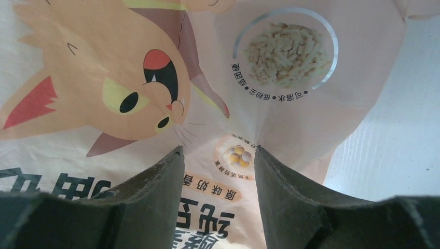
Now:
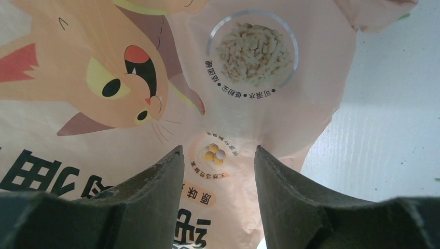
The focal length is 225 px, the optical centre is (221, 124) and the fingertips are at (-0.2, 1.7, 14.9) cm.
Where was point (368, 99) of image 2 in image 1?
[398, 100]
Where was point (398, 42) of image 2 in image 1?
out of view
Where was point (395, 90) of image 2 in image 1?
[431, 90]
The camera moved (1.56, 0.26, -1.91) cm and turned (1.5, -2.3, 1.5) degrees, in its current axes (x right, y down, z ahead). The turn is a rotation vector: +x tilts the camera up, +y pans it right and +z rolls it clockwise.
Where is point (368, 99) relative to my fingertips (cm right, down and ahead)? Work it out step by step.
In image 1: (398, 100)
Lens distortion: small
Corrected for the turn = (398, 100) rotated by (-1.5, 2.3, -1.5) degrees = (412, 100)
Parallax in x = 412 - 368 = 44 px
Pixels from centre = 412 - 221 = 191 px
Depth = (focal length * move right - pixels from centre * move ahead) / parallax = (225 * 1.56 - 191 * (-1.91)) / 44 = (351 - (-364.81)) / 44 = 715.81 / 44 = 16.3 cm
Right of the camera ≈ 10.8 cm
Down from the camera ≈ -1.8 cm
Offset = (right, down, depth) - fingertips = (10.8, -1.8, 16.3) - (-0.2, 1.7, 14.9) = (11.0, -3.5, 1.4) cm
Between the fingers? no
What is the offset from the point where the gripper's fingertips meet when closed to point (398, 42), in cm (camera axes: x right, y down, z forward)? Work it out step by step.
In image 1: out of view, so can't triangulate
Depth ≈ 14.3 cm
Right of the camera ≈ 11.4 cm
Down from the camera ≈ -5.3 cm
Offset = (right, down, depth) - fingertips = (11.4, -5.3, 14.3) - (-0.2, 1.7, 14.9) = (11.6, -7.0, -0.6) cm
Between the fingers? no
